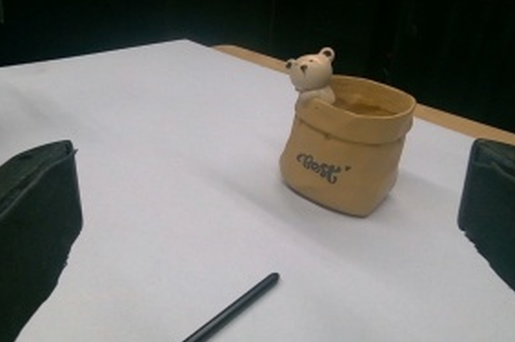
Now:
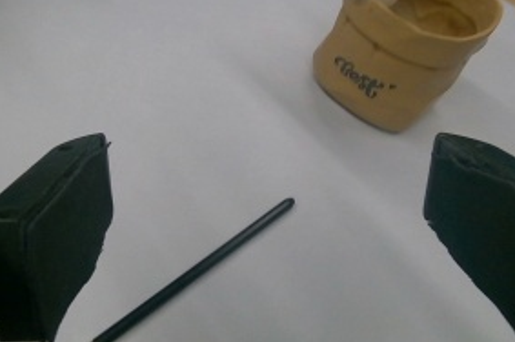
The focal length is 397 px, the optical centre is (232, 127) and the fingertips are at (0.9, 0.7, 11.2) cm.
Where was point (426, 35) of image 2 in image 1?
[362, 117]
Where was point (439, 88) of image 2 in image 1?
[387, 165]
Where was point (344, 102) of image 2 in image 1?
[312, 196]
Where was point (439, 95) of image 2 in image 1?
[390, 177]
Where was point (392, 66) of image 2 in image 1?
[343, 149]
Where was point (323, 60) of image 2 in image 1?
[287, 163]
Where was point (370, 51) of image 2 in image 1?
[323, 141]
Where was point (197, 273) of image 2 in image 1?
out of view
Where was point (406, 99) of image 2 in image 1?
[362, 178]
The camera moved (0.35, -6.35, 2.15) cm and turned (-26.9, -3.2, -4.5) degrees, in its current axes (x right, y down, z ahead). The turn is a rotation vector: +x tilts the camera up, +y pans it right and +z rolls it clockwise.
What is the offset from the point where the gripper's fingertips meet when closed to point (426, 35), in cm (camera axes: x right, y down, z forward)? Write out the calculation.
In image 1: (362, 117)
Lens distortion: small
Without the rotation = (362, 117) rotated by (26.9, 3.2, 4.5) degrees = (415, -76)
Parallax in y = -76 - 35 = -111 px
Pixels from centre = -76 - 127 = -203 px
Depth = (focal length × move down - pixels from centre × move ahead) / parallax = (397 × (-6.35) - (-203) × 2.15) / (-111) = (-2520.95 - (-436.45)) / (-111) = -2084.5 / (-111) = 18.8 cm
Right of the camera = (x - centre x) × depth / focal length = (426 - 232) × 18.8 / 397 = 9.2 cm
Down from the camera = (y - centre y) × depth / focal length = (35 - 127) × 18.8 / 397 = -4.4 cm
From the fingertips = (right, down, depth) - fingertips = (9.2, -4.4, 18.8) - (0.9, 0.7, 11.2) = (8.3, -5.1, 7.6) cm
If I closed now, would that point be between the fingertips? no
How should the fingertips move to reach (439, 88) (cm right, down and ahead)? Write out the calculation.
In image 1: (387, 165)
Lens distortion: small
Without the rotation = (387, 165) rotated by (26.9, 3.2, 4.5) degrees = (428, -15)
Parallax in y = -15 - 88 = -103 px
Pixels from centre = -15 - 127 = -142 px
Depth = (focal length × move down - pixels from centre × move ahead) / parallax = (397 × (-6.35) - (-142) × 2.15) / (-103) = (-2520.95 - (-305.3)) / (-103) = -2215.65 / (-103) = 21.5 cm
Right of the camera = (x - centre x) × depth / focal length = (439 - 232) × 21.5 / 397 = 11.2 cm
Down from the camera = (y - centre y) × depth / focal length = (88 - 127) × 21.5 / 397 = -2.1 cm
From the fingertips = (right, down, depth) - fingertips = (11.2, -2.1, 21.5) - (0.9, 0.7, 11.2) = (10.3, -2.8, 10.3) cm
If I closed now, would that point be between the fingertips? no
